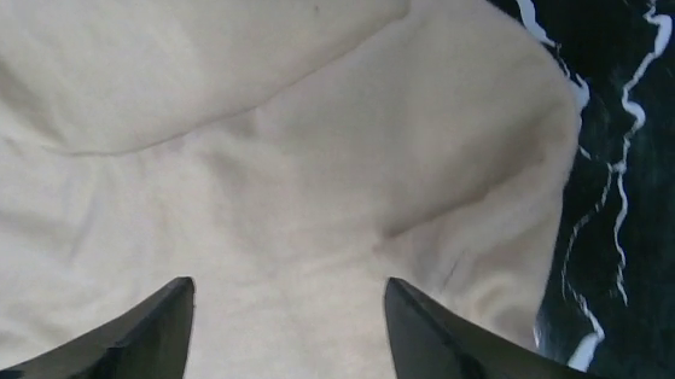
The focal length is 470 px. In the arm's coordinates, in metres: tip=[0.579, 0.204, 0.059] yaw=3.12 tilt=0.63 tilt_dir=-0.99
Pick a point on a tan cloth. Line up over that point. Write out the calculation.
Tan cloth: pixel (290, 146)
Going straight down, the gripper lands at: (331, 238)
Error right in the picture ≈ -0.017 m
Error up in the picture ≈ 0.036 m
Picture right, in the arm's axes = (cos(yaw), sin(yaw)) = (cos(3.12), sin(3.12)) = (-1.000, 0.022)
Picture up, in the arm's axes = (-sin(yaw), cos(yaw)) = (-0.022, -1.000)
Move = error right × picture right + error up × picture up = -0.017 × (-1.000, 0.022) + 0.036 × (-0.022, -1.000) = (0.016, -0.036) m
Target = tip + move = (0.579, 0.204) + (0.016, -0.036) = (0.595, 0.168) m
Length of the move = √(0.016² + (-0.036)²) = 0.039 m
Lined up to begin with (within 0.02 m)? 0.039 ≥ 0.02, so no
